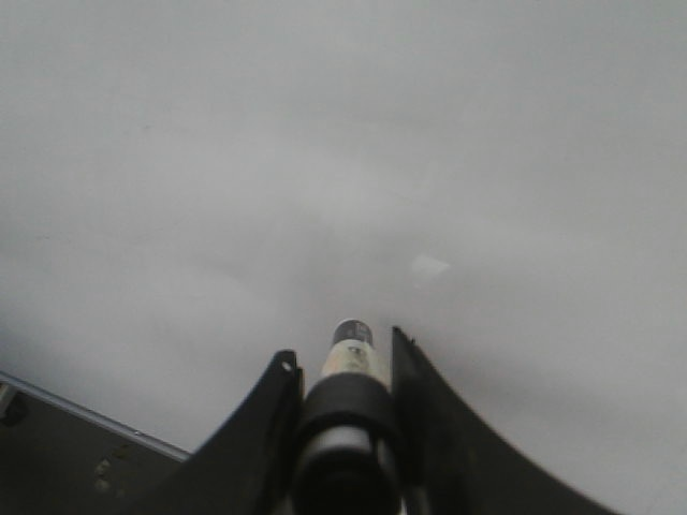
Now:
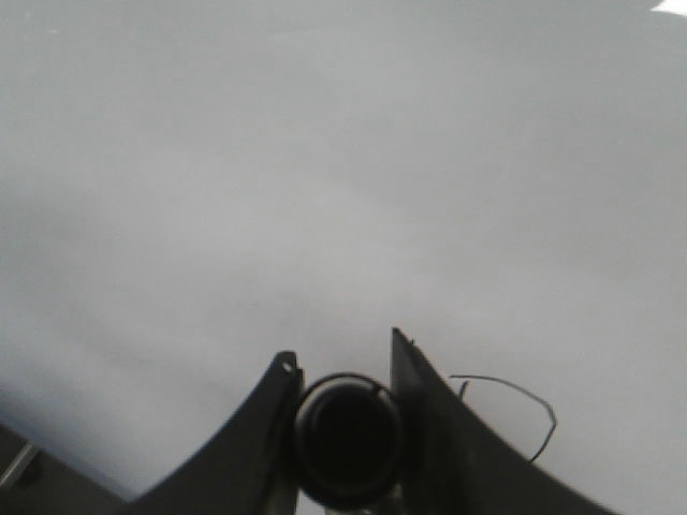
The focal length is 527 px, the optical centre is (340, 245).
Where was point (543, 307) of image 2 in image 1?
[505, 38]
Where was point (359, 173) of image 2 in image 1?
out of view
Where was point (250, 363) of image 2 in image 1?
[166, 208]
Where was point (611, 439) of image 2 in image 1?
[603, 215]
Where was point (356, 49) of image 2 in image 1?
out of view
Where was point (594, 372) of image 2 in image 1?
[577, 123]
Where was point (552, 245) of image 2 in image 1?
out of view
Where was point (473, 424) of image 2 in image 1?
on the gripper
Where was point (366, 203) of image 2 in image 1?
out of view
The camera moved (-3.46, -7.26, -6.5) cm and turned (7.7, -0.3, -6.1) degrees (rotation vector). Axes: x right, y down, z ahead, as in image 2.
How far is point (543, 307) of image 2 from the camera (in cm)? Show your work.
Match in image 1: (505, 38)
Lens distortion: small
Corrected for the turn = (505, 38) rotated by (-7.7, 0.3, 6.1) degrees = (518, 133)
Disparity in y = 133 - 307 = -174 px
Pixels from centre = 133 - 245 = -112 px
Depth = (focal length * move down - pixels from centre * move ahead) / disparity = (527 * (-7.26) - (-112) * (-6.5)) / (-174) = (-3826.02 - 728) / (-174) = -4554.02 / (-174) = 26.2 cm
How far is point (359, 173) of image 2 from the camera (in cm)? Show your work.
Match in image 1: out of view, so can't triangulate
Estimated depth ~ 28.0 cm
